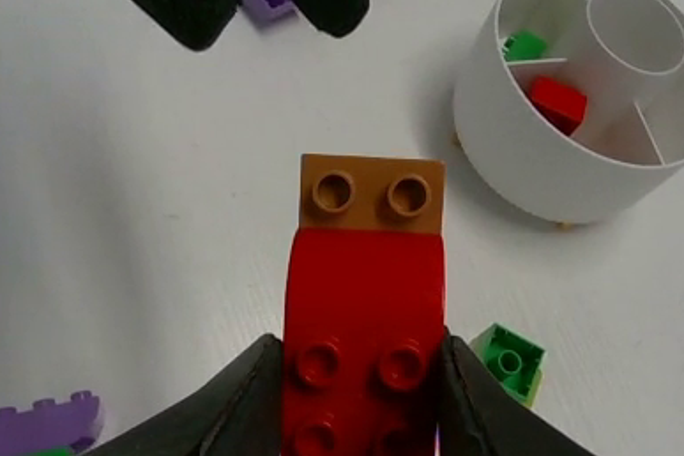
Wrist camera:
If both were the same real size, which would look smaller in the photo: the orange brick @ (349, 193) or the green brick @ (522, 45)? The green brick.
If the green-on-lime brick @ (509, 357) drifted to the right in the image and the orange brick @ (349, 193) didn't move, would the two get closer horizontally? No.
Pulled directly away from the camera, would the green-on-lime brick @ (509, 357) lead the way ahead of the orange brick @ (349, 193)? Yes.
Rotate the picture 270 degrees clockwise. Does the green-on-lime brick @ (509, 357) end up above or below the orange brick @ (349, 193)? Above.
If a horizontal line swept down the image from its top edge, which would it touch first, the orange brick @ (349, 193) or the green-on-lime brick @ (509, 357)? The orange brick.
